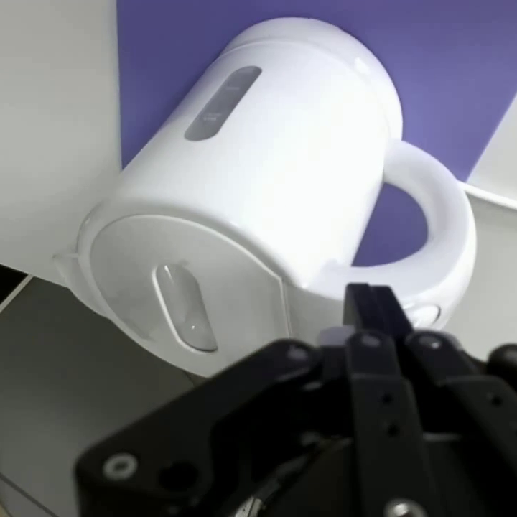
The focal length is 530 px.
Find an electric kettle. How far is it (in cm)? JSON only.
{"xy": [273, 173], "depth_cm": 22.4}
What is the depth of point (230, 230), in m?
0.20
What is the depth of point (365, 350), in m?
0.12
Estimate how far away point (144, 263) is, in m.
0.23
